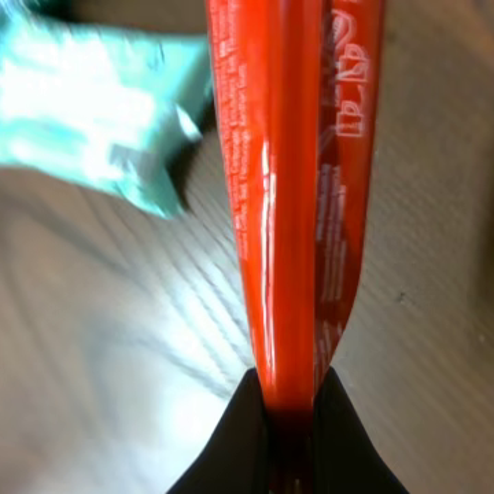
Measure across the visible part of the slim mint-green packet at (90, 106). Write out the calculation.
Actual span ≈ 7.3 cm
Endpoints: (70, 181), (112, 27)
Apparent span = √((112 − 70)² + (181 − 27)²) = 160 px
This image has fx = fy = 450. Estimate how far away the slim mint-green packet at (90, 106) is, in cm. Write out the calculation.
Depth = focal length × actual span / apparent span = 450 × 7.3 / 160 = 20.5 cm
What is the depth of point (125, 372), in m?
0.228
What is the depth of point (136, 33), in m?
0.220
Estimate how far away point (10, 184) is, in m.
0.245
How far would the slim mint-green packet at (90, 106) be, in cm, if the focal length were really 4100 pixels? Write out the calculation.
Depth = focal length × actual span / apparent span = 4100 × 7.3 / 160 = 187.1 cm
